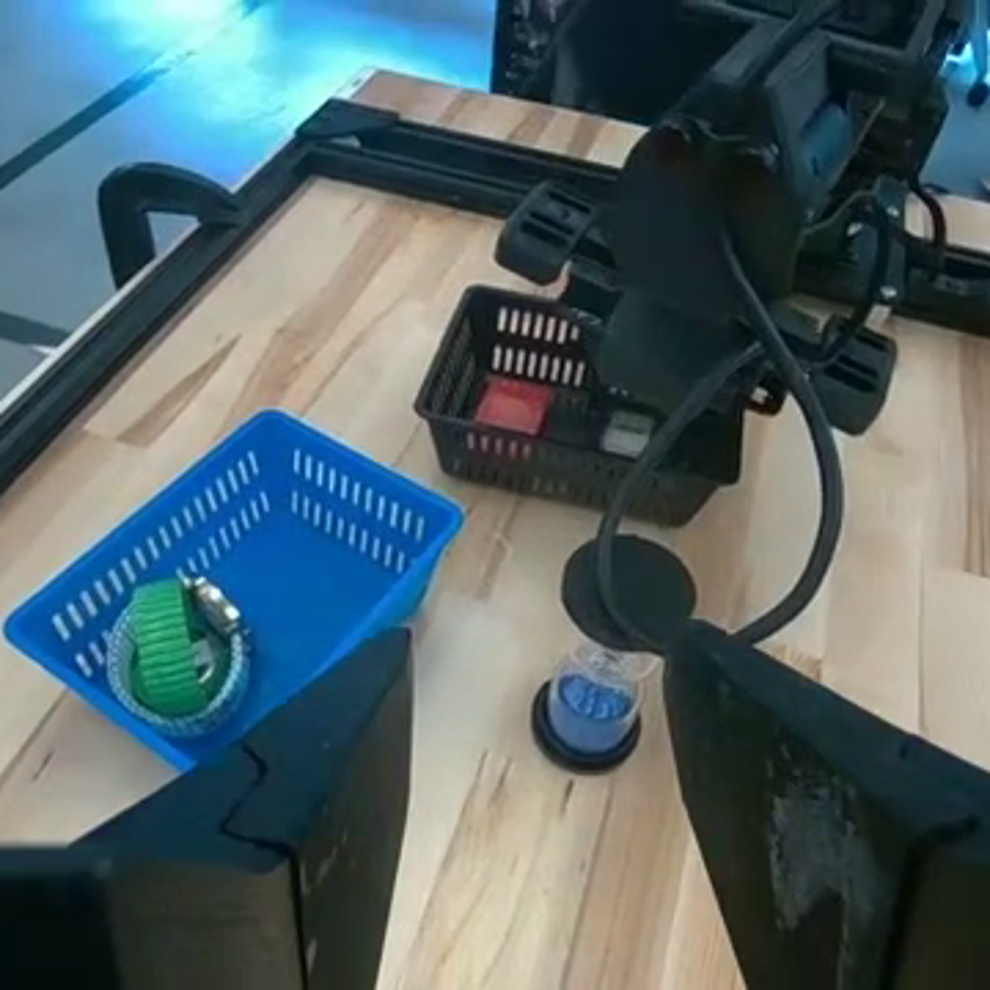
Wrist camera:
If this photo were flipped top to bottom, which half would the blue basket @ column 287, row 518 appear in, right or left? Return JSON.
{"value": "left"}
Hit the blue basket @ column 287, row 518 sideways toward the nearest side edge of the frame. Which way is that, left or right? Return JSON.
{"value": "left"}
